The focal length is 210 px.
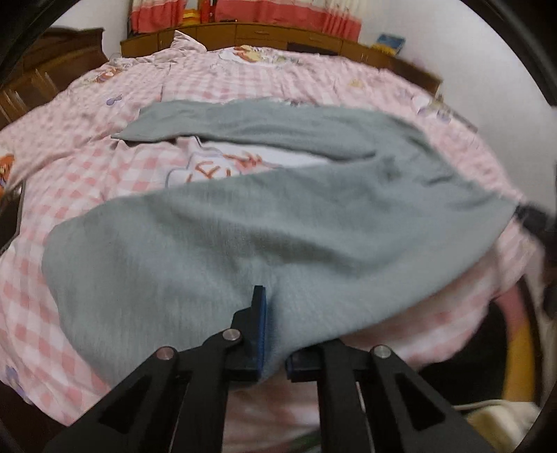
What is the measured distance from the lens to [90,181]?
18.8cm

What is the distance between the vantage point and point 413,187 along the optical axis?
23.5cm

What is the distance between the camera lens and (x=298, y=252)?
141 millimetres

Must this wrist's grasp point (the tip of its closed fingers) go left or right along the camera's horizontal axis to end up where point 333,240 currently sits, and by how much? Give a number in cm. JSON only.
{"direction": "right", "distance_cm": 4.7}

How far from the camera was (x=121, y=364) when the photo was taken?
0.090 meters

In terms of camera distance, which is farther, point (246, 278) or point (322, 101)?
point (322, 101)

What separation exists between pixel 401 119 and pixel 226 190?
0.427m

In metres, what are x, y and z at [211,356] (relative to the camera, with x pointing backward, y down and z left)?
(-0.066, 0.042, 0.021)

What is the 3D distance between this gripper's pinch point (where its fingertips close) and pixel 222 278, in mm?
31

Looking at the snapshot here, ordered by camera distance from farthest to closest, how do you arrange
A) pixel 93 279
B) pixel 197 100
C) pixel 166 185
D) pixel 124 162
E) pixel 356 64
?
pixel 356 64 → pixel 197 100 → pixel 124 162 → pixel 166 185 → pixel 93 279

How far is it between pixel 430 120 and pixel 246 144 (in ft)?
2.088

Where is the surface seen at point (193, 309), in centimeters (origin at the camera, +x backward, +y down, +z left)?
(-11.9, 4.4, 4.6)

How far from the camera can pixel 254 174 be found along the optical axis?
186 millimetres

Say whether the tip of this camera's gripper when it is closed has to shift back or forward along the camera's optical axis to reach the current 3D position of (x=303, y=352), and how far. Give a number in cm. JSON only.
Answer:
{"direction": "back", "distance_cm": 5.6}

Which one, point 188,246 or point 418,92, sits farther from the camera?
point 418,92

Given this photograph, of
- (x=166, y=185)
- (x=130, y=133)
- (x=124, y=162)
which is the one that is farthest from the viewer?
(x=130, y=133)

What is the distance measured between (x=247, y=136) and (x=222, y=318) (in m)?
0.211

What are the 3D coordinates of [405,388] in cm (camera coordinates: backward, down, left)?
(-4.9, 5.2, -4.7)

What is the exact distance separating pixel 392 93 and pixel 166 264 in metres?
0.846

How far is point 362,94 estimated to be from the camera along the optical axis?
0.473 meters

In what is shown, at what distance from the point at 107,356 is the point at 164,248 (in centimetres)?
8.8

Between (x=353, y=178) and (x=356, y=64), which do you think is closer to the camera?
(x=353, y=178)

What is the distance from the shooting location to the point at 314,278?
0.130 metres

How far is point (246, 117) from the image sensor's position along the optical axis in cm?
26.8

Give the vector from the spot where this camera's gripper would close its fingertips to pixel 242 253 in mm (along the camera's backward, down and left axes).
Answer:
(-10, -25, 18)

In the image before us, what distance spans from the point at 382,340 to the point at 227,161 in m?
0.216

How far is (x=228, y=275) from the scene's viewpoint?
0.440 ft
